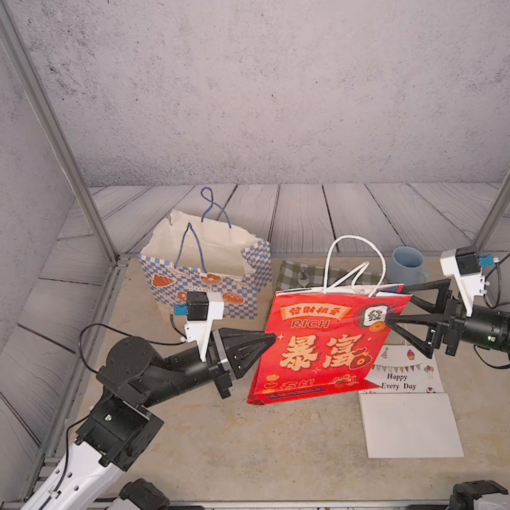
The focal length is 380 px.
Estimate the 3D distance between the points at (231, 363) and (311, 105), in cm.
67.7
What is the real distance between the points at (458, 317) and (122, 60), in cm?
85.3
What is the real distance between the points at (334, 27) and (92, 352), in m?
0.973
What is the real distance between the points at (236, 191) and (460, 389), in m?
0.789
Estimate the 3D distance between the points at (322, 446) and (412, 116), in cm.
81.1
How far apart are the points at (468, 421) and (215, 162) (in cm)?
89.9
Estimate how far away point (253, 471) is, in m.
0.818
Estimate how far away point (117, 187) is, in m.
1.082
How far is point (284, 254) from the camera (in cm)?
126.9
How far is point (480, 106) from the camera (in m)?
0.917
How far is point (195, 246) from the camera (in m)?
0.791
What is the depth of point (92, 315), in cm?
114.3
